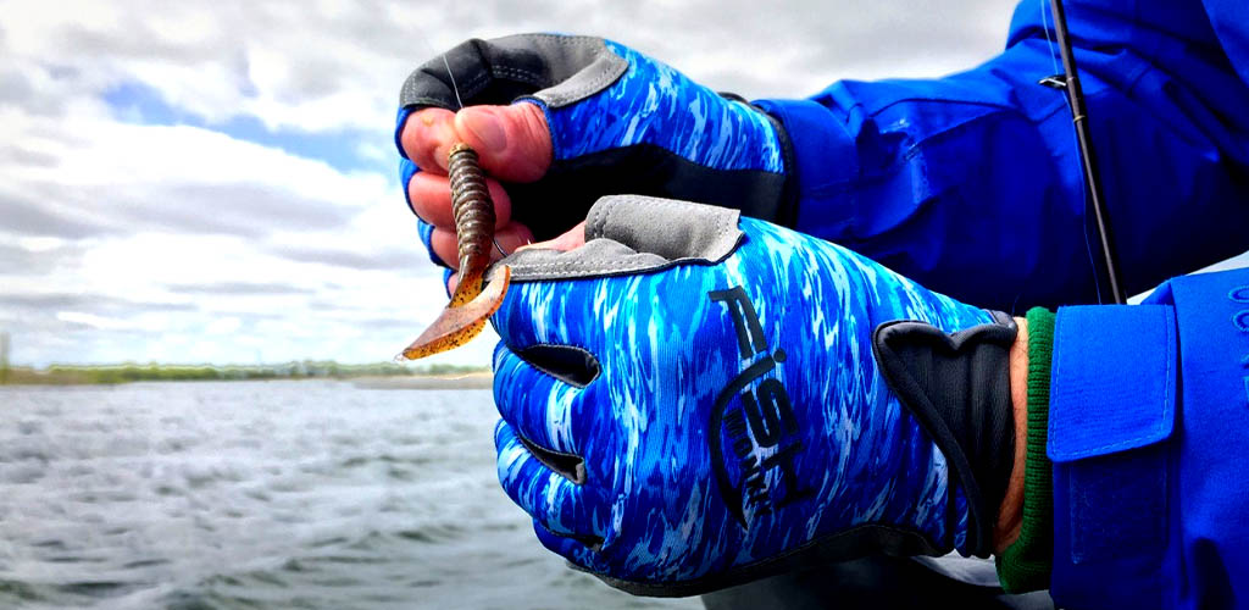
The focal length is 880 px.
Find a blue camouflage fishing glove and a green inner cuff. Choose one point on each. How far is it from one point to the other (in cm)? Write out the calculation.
Blue camouflage fishing glove: pixel (740, 403), depth ≈ 21.4 cm
Green inner cuff: pixel (1037, 472), depth ≈ 22.1 cm
Offset in the image plane ≈ 7.7 cm
Depth offset = 22.1 − 21.4 = 0.7 cm
Straight-line distance = √(offset in the image plane² + depth offset²) = √(7.7² + 0.7²) = 7.7 cm
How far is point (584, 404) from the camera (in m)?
0.222
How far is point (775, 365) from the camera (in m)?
0.217
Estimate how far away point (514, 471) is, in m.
0.245
